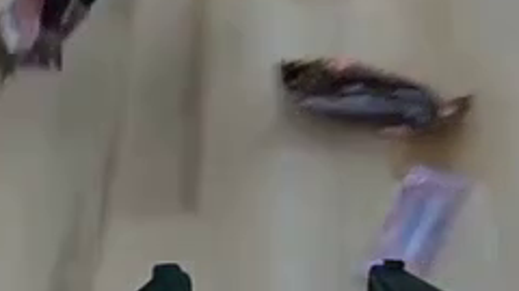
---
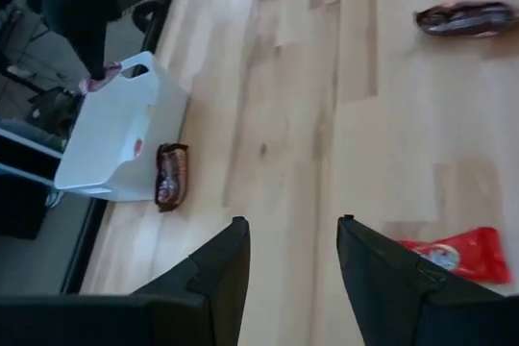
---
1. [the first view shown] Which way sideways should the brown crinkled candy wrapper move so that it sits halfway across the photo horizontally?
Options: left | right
left
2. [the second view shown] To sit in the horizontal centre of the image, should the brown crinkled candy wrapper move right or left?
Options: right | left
right
